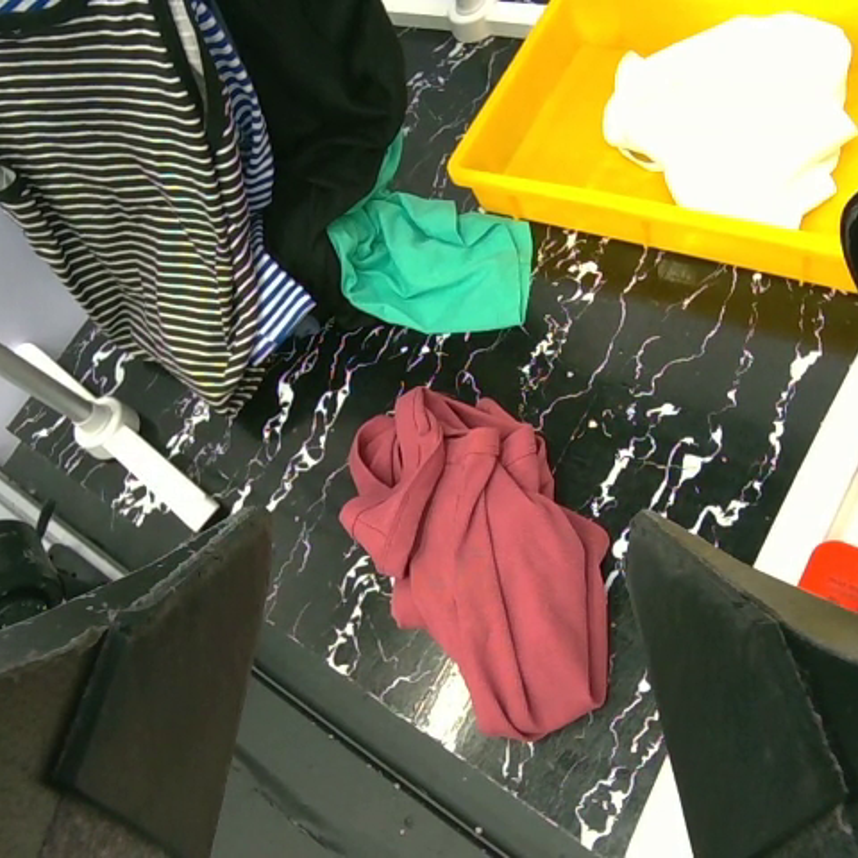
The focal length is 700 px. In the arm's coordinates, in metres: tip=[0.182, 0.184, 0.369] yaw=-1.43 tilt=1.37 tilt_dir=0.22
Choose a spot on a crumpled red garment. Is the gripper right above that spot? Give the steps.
Crumpled red garment: at (488, 556)
Where the gripper would land: (642, 708)
Error right in the image ≈ -0.080 m
Error up in the image ≈ 0.090 m
Image right, in the arm's axes = (cos(yaw), sin(yaw)) = (cos(-1.43), sin(-1.43)) = (0.140, -0.990)
Image up, in the arm's axes = (-sin(yaw), cos(yaw)) = (0.990, 0.140)
Move = error right · image right + error up · image up = -0.080 · (0.140, -0.990) + 0.090 · (0.990, 0.140) = (0.078, 0.092) m
New position = tip + move = (0.182, 0.184) + (0.078, 0.092) = (0.260, 0.276) m
Distance to move = √(0.078² + 0.092²) = 0.121 m
Lined up (within 0.02 m)? 0.121 ≥ 0.02, so no
